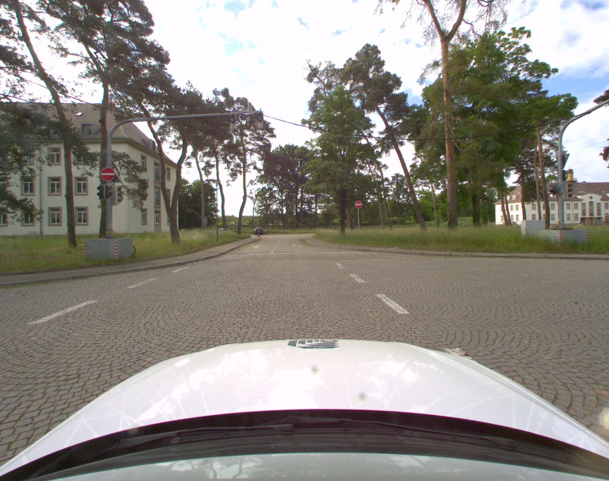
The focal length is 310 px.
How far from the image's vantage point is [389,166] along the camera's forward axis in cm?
5715

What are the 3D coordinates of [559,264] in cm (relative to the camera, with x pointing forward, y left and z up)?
(1098, -919, -84)

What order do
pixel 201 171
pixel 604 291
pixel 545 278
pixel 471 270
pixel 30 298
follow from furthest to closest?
pixel 201 171 > pixel 471 270 > pixel 545 278 > pixel 30 298 > pixel 604 291

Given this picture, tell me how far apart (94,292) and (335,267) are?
723 cm

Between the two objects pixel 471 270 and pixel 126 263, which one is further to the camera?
pixel 126 263

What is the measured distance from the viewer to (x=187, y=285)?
27.3ft

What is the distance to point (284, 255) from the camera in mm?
15986

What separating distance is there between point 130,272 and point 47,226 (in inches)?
1317

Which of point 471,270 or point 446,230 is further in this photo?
point 446,230

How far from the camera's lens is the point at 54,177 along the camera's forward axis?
117 feet

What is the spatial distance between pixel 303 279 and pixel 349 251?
10329 mm

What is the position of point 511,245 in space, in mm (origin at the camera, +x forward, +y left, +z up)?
(15875, -10822, -233)

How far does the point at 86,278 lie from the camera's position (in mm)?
10782

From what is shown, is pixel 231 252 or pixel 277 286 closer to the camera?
pixel 277 286

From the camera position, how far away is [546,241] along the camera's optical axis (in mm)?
15227

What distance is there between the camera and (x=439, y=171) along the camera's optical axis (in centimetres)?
2504

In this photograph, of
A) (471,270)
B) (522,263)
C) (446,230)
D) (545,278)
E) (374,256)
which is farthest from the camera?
(446,230)

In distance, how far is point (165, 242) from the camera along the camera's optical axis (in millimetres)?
20590

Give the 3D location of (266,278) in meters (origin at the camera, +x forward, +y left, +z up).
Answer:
(8.99, 1.08, -1.07)

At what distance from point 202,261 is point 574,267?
14.8 metres

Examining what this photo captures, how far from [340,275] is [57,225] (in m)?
40.0

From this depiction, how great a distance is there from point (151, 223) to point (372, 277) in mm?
41107

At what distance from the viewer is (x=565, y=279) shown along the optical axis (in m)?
7.87
